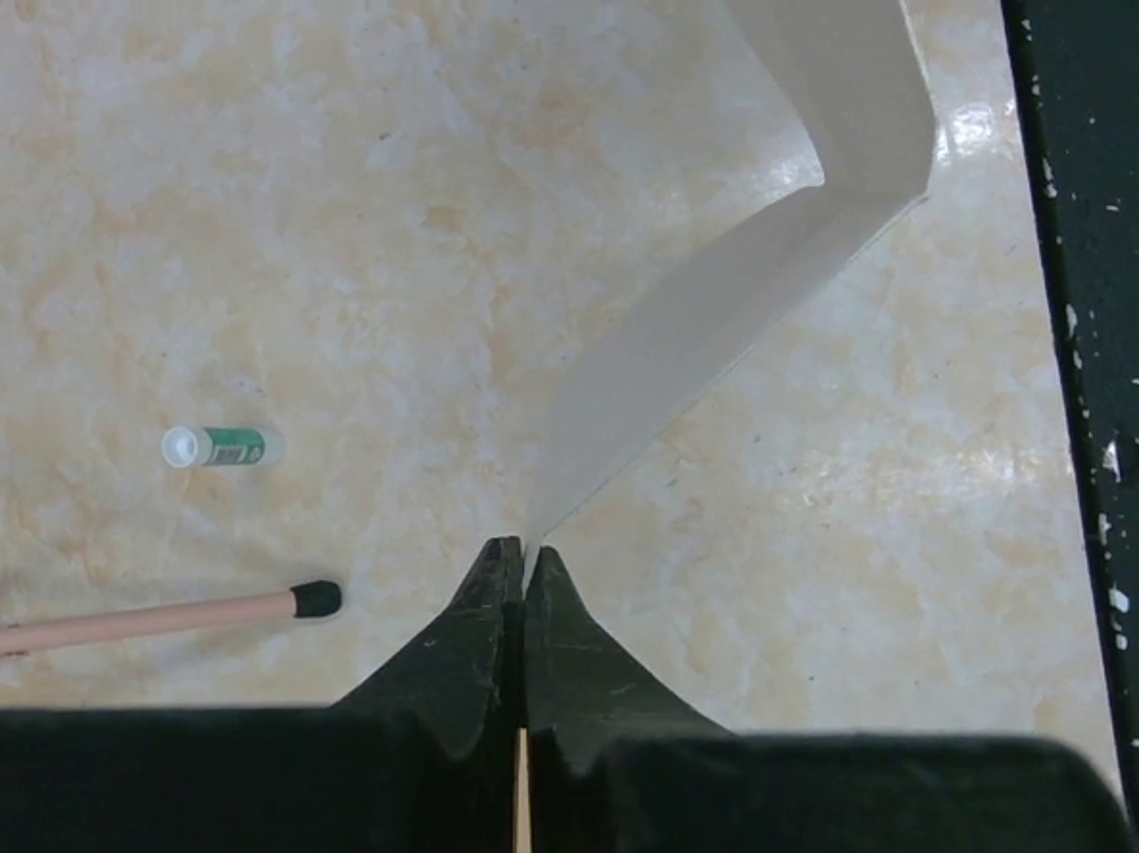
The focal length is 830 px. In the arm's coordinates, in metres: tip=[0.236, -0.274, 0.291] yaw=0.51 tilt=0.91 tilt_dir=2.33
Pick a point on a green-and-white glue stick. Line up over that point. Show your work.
Green-and-white glue stick: at (198, 446)
Where the gripper would land: (685, 505)
Offset right in the picture ≈ -0.219 m
Offset up in the picture ≈ 0.027 m
Picture right, in the arm's axes = (cos(yaw), sin(yaw)) = (cos(0.51), sin(0.51)) = (0.873, 0.488)
Picture up, in the arm's axes = (-sin(yaw), cos(yaw)) = (-0.488, 0.873)
Move = offset right × picture right + offset up × picture up = -0.219 × (0.873, 0.488) + 0.027 × (-0.488, 0.873) = (-0.204, -0.083) m
New position = tip + move = (0.236, -0.274) + (-0.204, -0.083) = (0.032, -0.357) m
Length of the move = √((-0.204)² + (-0.083)²) = 0.220 m
Lined up before the move (within 0.02 m)? 0.220 ≥ 0.02, so no
